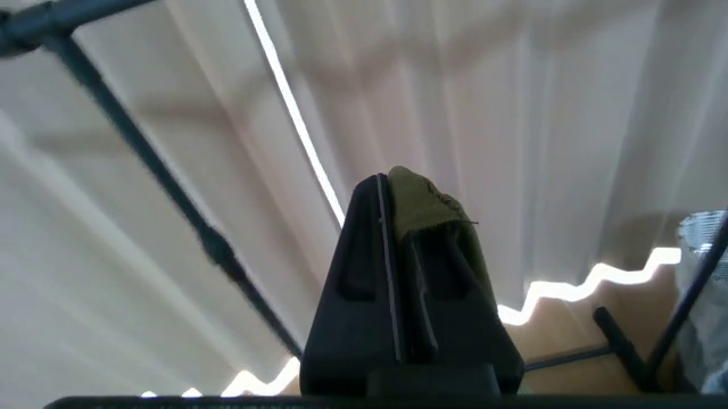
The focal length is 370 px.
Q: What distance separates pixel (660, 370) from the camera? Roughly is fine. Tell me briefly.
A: About 89cm.
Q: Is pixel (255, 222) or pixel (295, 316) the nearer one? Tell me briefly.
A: Closer: pixel (255, 222)
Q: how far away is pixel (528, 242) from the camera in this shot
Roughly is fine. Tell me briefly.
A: 93cm or so.
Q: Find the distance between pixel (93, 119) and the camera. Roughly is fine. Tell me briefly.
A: Somewhere near 67cm.
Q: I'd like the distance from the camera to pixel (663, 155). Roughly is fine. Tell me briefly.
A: About 78cm from the camera.
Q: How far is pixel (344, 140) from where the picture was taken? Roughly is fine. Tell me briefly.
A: 72cm from the camera.
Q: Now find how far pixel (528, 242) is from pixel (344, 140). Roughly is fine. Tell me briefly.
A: Roughly 54cm.
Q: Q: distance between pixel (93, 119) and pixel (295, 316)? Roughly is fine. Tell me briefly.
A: Close to 67cm.
